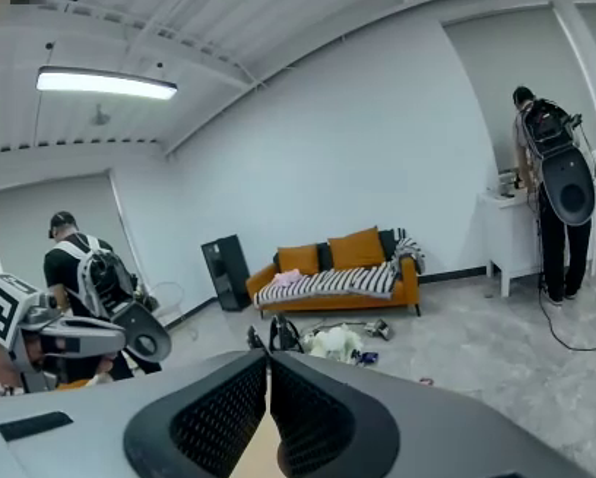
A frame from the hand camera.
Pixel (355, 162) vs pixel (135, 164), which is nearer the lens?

pixel (355, 162)

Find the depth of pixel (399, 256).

168 cm

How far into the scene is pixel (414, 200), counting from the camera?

203 cm

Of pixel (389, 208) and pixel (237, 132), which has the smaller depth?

pixel (389, 208)

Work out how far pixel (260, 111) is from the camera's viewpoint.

240 cm

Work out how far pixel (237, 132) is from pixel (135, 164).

160 cm

